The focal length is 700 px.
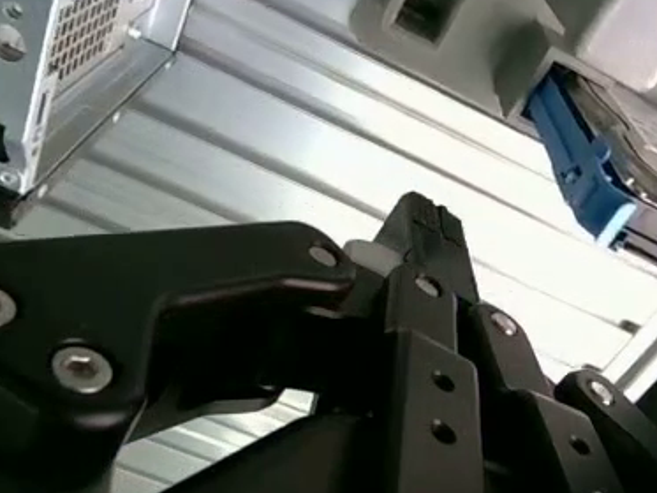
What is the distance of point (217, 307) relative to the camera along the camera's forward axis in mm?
97

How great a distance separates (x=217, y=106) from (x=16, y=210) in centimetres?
17.4

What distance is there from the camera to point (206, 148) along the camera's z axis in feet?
1.264

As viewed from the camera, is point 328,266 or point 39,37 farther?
point 39,37

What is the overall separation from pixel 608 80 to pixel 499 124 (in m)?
0.068

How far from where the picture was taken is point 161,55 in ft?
1.117

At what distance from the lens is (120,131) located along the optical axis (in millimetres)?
385

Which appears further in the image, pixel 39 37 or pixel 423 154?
pixel 423 154

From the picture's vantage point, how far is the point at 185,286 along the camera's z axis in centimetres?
9.3

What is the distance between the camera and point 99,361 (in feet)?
0.247

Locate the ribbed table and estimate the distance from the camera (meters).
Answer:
(279,80), 0.362 meters

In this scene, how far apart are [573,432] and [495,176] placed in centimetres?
29.3

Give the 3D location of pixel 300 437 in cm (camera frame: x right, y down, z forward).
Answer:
(-0.3, 2.3, 8.4)

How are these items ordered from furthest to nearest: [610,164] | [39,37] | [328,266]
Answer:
[610,164] > [39,37] > [328,266]

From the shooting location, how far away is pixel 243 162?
1.271ft

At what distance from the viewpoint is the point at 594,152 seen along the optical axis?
0.230m

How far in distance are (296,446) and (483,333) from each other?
5.0 centimetres

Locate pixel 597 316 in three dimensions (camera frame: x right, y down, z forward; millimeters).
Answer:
(166, 43, 415)
